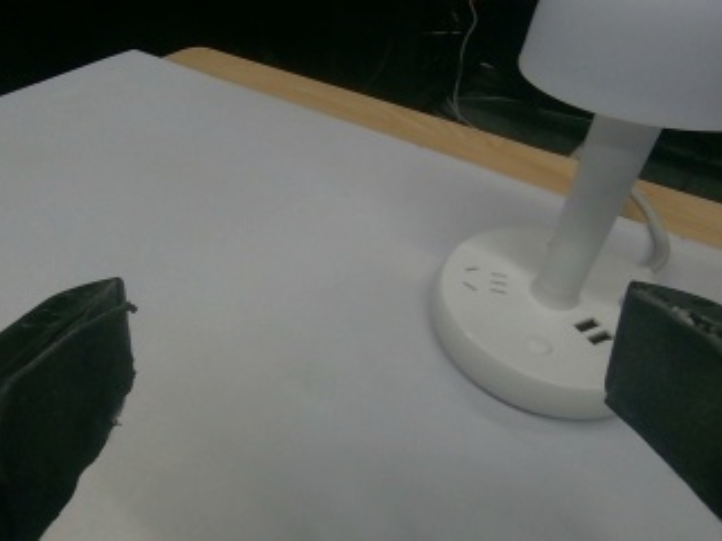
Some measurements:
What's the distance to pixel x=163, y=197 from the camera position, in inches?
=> Close to 14.0 in.
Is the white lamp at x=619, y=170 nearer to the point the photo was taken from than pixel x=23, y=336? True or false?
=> False.
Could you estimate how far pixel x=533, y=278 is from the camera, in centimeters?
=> It's about 27.0 cm away.
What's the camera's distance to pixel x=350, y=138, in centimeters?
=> It's roughly 43.3 cm from the lens.
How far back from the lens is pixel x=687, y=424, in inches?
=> Around 3.0 in.
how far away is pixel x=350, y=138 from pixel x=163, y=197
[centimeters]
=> About 17.0 cm apart.
